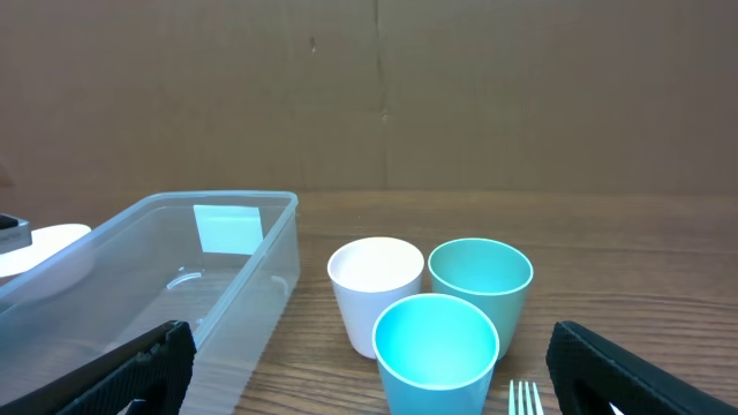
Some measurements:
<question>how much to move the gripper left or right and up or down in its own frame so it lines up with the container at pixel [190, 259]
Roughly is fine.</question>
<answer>Left by 215 mm / down by 177 mm</answer>
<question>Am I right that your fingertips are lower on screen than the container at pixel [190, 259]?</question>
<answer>Yes</answer>
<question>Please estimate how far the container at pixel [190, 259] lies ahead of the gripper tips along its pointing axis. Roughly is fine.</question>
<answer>312 mm</answer>
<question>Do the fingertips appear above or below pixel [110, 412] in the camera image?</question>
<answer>Above</answer>
